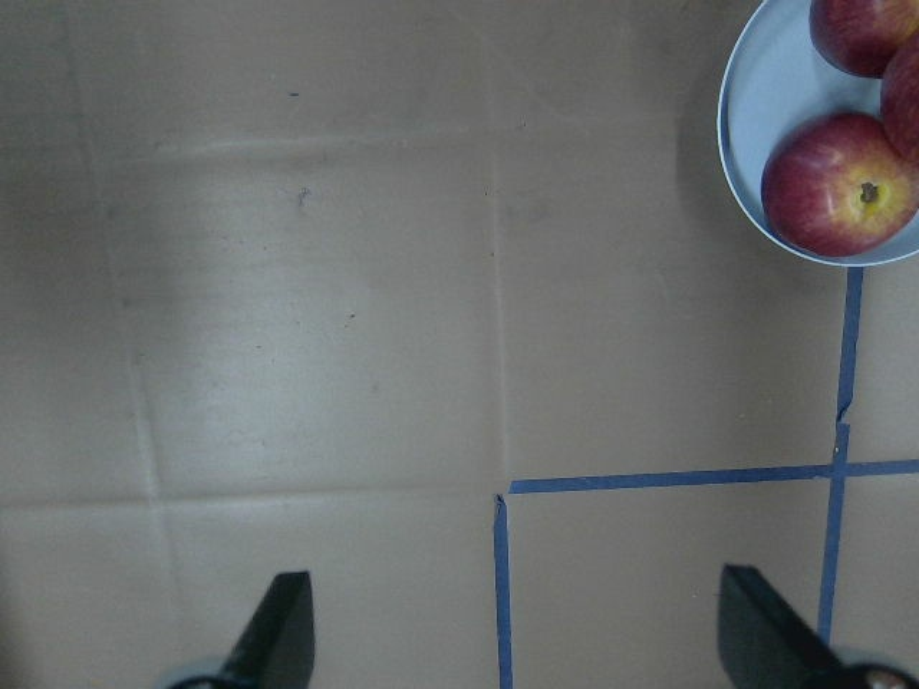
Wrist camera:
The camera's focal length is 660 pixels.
<question>How far in the gripper's pointing direction does the plate at 754,137 lie beyond the fingertips? Round it. Spell it out.</question>
<answer>Twenty-six centimetres</answer>
<question>State the lateral offset of the plate at 754,137 with respect to the gripper tips. Round it. Spell it out.</question>
<answer>Seventeen centimetres right</answer>
<question>how far up or down should you move the gripper, in its own frame, to line up on the plate at 754,137? Round it. Spell it out.</question>
<answer>Sixteen centimetres up</answer>
